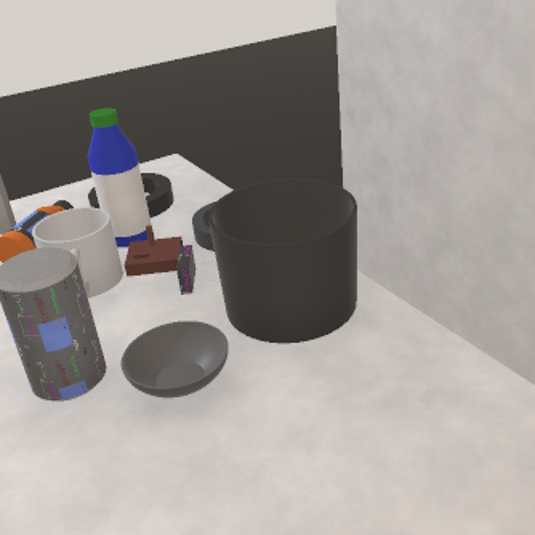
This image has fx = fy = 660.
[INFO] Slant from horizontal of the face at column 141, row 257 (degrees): 3
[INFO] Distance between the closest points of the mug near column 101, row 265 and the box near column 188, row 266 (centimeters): 7.1
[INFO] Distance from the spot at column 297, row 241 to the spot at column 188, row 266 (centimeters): 12.1
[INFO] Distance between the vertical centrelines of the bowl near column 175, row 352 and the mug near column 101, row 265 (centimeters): 22.7
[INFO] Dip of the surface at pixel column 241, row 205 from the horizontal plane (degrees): 88
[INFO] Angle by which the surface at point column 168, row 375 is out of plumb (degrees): 88
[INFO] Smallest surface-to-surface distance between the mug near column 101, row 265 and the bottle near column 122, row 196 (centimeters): 3.3
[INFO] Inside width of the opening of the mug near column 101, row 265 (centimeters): 7.6
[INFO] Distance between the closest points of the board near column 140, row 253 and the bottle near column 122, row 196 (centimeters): 1.6
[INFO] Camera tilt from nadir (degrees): 59
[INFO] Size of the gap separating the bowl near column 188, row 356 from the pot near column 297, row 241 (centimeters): 3.3
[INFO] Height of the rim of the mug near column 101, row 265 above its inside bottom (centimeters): 6.3
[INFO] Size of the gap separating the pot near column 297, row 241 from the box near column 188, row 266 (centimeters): 4.2
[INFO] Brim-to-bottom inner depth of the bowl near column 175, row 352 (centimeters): 2.8
